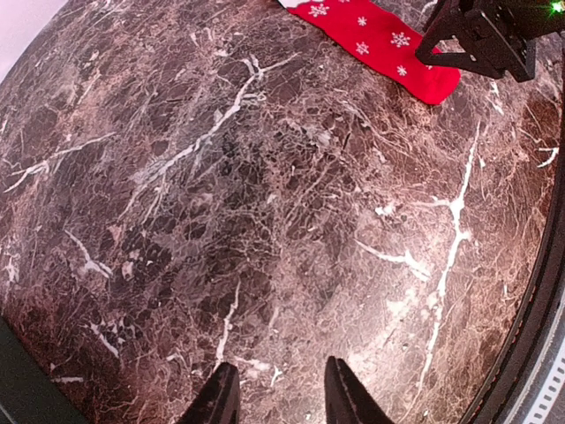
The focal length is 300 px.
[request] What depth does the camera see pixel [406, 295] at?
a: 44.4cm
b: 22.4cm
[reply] b: 22.4cm
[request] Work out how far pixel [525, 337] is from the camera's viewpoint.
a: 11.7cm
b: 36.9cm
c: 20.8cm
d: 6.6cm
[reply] c: 20.8cm
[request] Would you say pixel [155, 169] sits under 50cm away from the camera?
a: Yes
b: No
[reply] a: Yes
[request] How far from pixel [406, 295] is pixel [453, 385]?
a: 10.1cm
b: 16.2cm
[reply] a: 10.1cm
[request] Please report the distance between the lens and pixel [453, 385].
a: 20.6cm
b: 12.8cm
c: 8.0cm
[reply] a: 20.6cm
